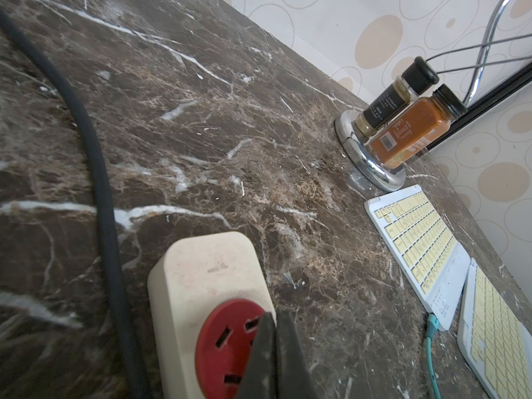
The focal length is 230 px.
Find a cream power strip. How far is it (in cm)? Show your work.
Position in the image: (204, 280)
Edge pixels: (153, 326), (273, 308)
Span in pixels = sqrt((273 - 153)^2 + (326 - 308)^2) = 121 px
True span: about 5.2 cm
Distance = focal length * true span / span in pixels = 230 * 5.2 / 121 = 9.9 cm
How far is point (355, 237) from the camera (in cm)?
23.8
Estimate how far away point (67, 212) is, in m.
0.107
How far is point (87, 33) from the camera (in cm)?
16.9
